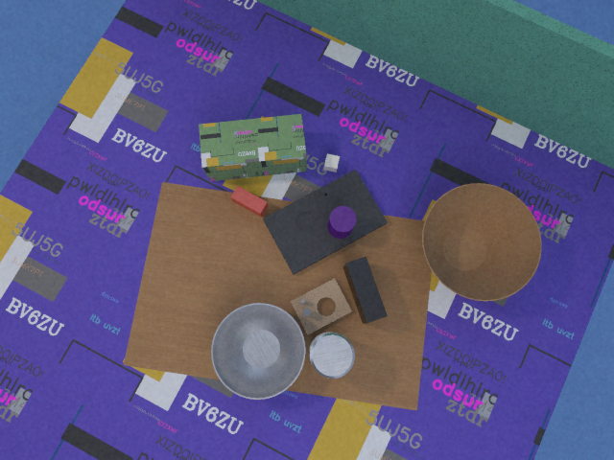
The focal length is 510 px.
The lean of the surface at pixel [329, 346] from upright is 90°.
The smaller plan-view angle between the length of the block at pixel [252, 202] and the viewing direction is 64°.
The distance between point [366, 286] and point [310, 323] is 5.1 inches.
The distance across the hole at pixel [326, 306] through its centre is 1.4 inches.
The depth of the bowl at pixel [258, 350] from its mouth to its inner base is 2.6 inches.
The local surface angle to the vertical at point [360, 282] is 89°.
